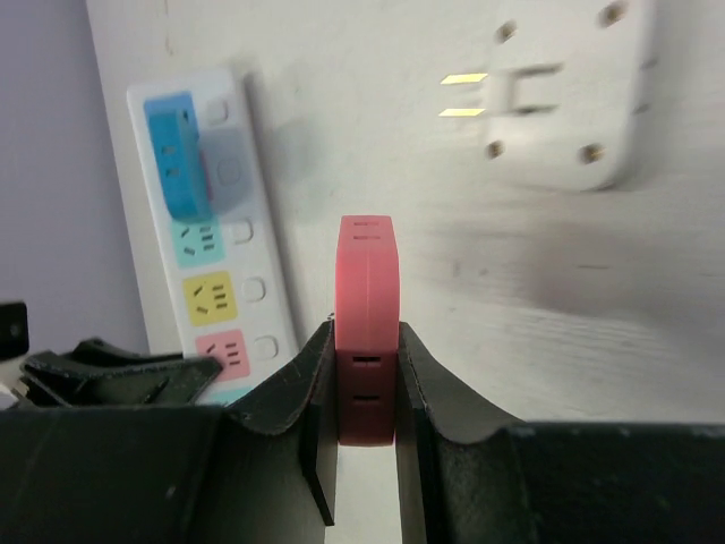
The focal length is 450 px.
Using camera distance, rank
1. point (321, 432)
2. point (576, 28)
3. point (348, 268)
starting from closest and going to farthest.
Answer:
point (321, 432) → point (348, 268) → point (576, 28)

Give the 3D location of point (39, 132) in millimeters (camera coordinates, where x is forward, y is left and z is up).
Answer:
(630, 476, 211)

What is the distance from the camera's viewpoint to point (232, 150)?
11.80 inches

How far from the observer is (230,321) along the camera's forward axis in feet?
1.01

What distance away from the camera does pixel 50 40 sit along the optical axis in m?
0.63

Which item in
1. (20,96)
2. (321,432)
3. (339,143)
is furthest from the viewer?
(20,96)

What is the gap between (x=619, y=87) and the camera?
0.13 meters

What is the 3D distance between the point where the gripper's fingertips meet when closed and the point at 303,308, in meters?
0.18

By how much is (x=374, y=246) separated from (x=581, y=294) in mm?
92

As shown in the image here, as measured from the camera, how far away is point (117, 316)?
28.21 inches

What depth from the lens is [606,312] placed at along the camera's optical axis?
0.16 m

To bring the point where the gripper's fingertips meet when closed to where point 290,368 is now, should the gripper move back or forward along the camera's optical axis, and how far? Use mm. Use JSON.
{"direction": "back", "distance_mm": 48}

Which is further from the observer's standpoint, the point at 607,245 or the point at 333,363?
the point at 607,245

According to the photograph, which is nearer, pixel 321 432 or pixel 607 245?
pixel 321 432

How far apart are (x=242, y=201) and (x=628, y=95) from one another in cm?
23.8

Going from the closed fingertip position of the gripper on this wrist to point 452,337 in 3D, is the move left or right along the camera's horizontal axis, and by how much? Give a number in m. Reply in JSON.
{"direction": "right", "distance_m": 0.041}

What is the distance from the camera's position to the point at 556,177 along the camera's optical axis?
0.493 feet

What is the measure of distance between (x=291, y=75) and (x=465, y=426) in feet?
0.89

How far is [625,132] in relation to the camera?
132 millimetres

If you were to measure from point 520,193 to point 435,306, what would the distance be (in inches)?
2.84

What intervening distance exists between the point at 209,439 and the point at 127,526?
0.01 metres

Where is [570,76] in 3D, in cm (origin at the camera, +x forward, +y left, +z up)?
(14.0, -6.3, 6.4)

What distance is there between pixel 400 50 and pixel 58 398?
29.6 centimetres

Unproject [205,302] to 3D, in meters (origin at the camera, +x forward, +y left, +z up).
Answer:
(0.305, 0.114, -0.016)

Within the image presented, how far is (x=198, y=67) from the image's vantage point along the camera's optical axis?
0.38m

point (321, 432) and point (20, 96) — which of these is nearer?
point (321, 432)

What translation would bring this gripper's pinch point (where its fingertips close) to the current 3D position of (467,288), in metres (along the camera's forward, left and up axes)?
(0.057, -0.046, 0.014)
